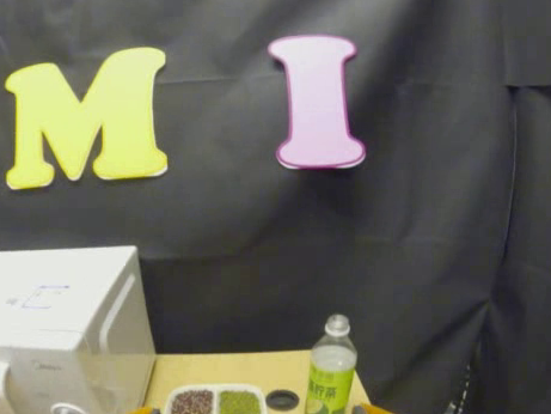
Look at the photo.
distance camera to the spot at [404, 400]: 81 cm
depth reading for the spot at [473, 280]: 75 cm
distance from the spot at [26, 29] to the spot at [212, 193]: 62 cm
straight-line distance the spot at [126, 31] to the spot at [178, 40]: 12 cm
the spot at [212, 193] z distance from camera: 72 cm
